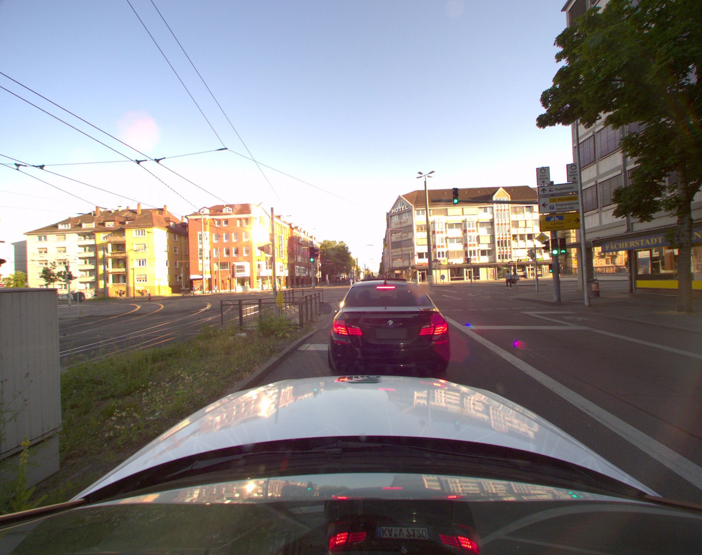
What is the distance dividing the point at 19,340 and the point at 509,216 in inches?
2603

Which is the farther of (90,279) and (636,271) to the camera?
(90,279)

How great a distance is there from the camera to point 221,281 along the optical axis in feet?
189

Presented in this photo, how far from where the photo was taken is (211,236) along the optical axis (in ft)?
190

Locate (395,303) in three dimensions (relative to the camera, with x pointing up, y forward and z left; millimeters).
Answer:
(-411, 4026, -609)

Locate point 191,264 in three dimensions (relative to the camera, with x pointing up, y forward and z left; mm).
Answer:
(2550, 56908, 35520)

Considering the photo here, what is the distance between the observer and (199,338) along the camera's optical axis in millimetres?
6893

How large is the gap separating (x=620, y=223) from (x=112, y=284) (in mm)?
79412

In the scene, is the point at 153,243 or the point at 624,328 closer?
the point at 624,328

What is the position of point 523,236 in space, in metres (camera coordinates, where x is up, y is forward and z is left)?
(8.62, 57.56, -36.66)

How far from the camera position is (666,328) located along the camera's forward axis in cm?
693

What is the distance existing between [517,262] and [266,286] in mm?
56901

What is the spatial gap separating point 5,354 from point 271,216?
9.84m

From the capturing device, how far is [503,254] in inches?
2255

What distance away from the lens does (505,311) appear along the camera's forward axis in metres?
10.6

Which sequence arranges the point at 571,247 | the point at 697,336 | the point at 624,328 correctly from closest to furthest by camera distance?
the point at 697,336 < the point at 624,328 < the point at 571,247

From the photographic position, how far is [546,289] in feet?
70.9

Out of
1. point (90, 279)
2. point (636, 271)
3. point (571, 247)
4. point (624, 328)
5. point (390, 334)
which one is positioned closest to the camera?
point (390, 334)

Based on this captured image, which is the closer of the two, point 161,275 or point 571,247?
point 571,247

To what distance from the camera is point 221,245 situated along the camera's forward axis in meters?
58.0

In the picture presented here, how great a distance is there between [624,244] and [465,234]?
4501cm

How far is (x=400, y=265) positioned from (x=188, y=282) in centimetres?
5358

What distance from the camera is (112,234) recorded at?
194ft
